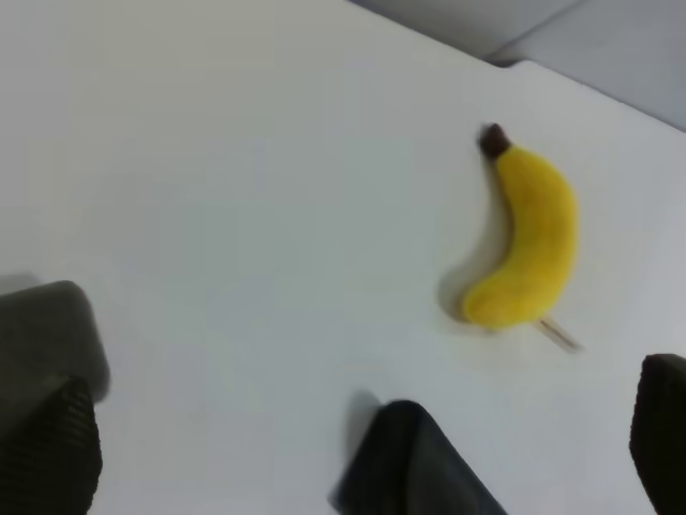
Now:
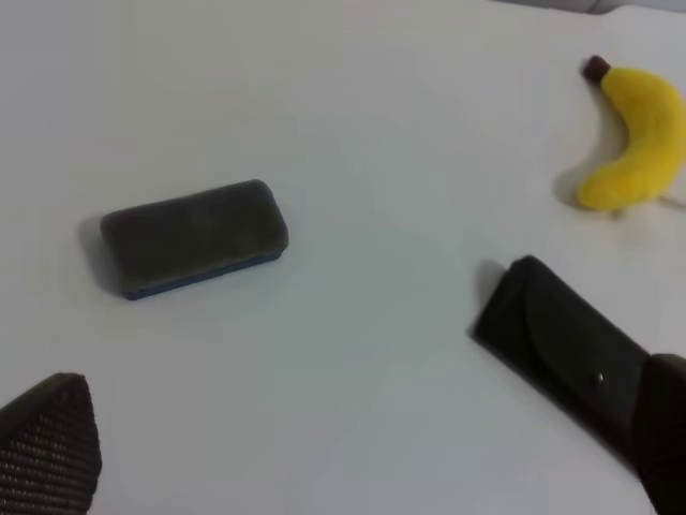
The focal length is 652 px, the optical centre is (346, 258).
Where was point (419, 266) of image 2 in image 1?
[283, 405]
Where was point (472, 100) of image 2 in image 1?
[369, 164]
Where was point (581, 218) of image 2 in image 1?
[460, 332]
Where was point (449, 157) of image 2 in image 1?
[336, 243]
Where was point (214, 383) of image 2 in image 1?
out of view
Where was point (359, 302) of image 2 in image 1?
[199, 467]
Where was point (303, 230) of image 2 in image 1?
[132, 352]
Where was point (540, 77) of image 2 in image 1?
[442, 143]
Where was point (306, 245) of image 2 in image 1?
[132, 378]
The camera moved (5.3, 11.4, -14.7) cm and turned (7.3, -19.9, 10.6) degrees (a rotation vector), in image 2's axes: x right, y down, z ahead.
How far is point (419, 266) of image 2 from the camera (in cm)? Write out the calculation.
Match in image 1: (283, 405)
Lens distortion: small
Corrected for the turn = (283, 405) rotated by (-7.3, 19.9, -10.6) degrees = (553, 491)
Shift in y = 491 - 266 = 225 px
Pixels from centre = 491 - 258 = 233 px
Depth = (focal length · move down - pixels from centre · move ahead) / shift = (652 · 11.4 - 233 · (-14.7)) / 225 = (7432.8 - (-3425.1)) / 225 = 10857.9 / 225 = 48.3 cm
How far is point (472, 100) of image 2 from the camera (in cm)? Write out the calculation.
Match in image 1: (369, 164)
Lens distortion: small
Corrected for the turn = (369, 164) rotated by (-7.3, 19.9, -10.6) degrees = (594, 220)
Shift in x = 594 - 472 = 122 px
Pixels from centre = 594 - 346 = 248 px
Depth = (focal length · move right - pixels from centre · move ahead) / shift = (652 · 5.3 - 248 · (-14.7)) / 122 = (3455.6 - (-3645.6)) / 122 = 7101.2 / 122 = 58.2 cm
